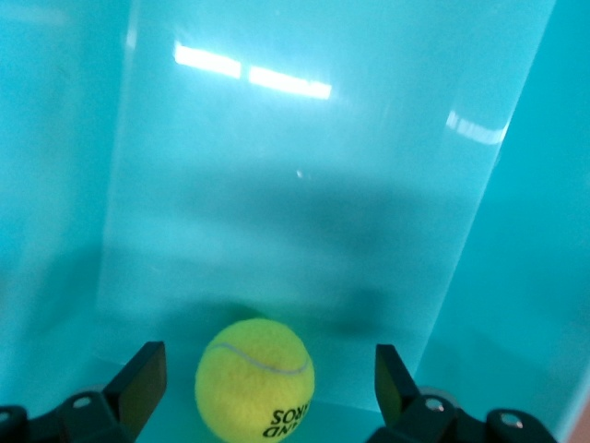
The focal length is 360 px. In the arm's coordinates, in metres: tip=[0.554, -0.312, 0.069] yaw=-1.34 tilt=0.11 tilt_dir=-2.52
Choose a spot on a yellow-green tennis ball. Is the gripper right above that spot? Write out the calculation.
Yellow-green tennis ball: pixel (256, 378)
Where the gripper would land: (275, 293)
Offset right in the image ≈ -0.010 m
Offset up in the image ≈ -0.024 m
Image right, in the arm's axes = (cos(yaw), sin(yaw)) = (cos(-1.34), sin(-1.34)) = (0.229, -0.973)
Image up, in the arm's axes = (-sin(yaw), cos(yaw)) = (0.973, 0.229)
Move = offset right * image right + offset up * image up = -0.010 * (0.229, -0.973) + (-0.024) * (0.973, 0.229) = (-0.026, 0.004) m
Target = tip + move = (0.554, -0.312) + (-0.026, 0.004) = (0.528, -0.308) m
Length of the move = sqrt((-0.026)^2 + 0.004^2) = 0.026 m
Lined up (within 0.02 m)? 0.026 >= 0.02, so no
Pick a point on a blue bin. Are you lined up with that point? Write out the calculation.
Blue bin: pixel (516, 231)
Where the gripper would land: (275, 293)
Offset right in the image ≈ 0.134 m
Offset up in the image ≈ 0.046 m
Image right, in the arm's axes = (cos(yaw), sin(yaw)) = (cos(-1.34), sin(-1.34)) = (0.229, -0.973)
Image up, in the arm's axes = (-sin(yaw), cos(yaw)) = (0.973, 0.229)
Move = offset right * image right + offset up * image up = 0.134 * (0.229, -0.973) + 0.046 * (0.973, 0.229) = (0.075, -0.120) m
Target = tip + move = (0.554, -0.312) + (0.075, -0.120) = (0.629, -0.432) m
Length of the move = sqrt(0.075^2 + (-0.120)^2) = 0.142 m
Lined up (within 0.02 m)? 0.142 >= 0.02, so no
